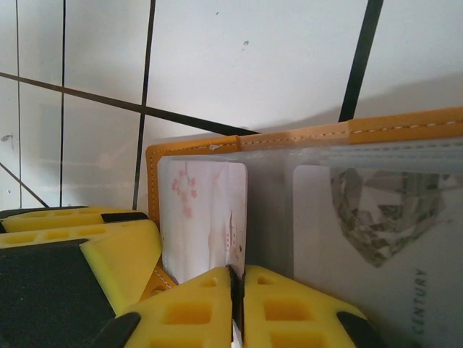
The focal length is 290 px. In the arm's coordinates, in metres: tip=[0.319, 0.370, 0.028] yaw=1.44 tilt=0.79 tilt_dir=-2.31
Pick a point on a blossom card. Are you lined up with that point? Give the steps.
Blossom card: pixel (203, 218)
Spot straight below the gripper: (264, 268)
Offset right in the image ≈ -0.017 m
Offset up in the image ≈ 0.019 m
Image right, in the arm's axes = (cos(yaw), sin(yaw)) = (cos(1.44), sin(1.44)) = (0.130, 0.991)
Image up, in the arm's axes = (-sin(yaw), cos(yaw)) = (-0.991, 0.130)
Move = offset right * image right + offset up * image up = -0.017 * (0.130, 0.991) + 0.019 * (-0.991, 0.130) = (-0.021, -0.014) m
Target = tip + move = (0.319, 0.370) + (-0.021, -0.014) = (0.298, 0.356) m
Distance to move = sqrt((-0.021)^2 + (-0.014)^2) = 0.025 m
Lined up (within 0.02 m)? 0.025 >= 0.02, so no
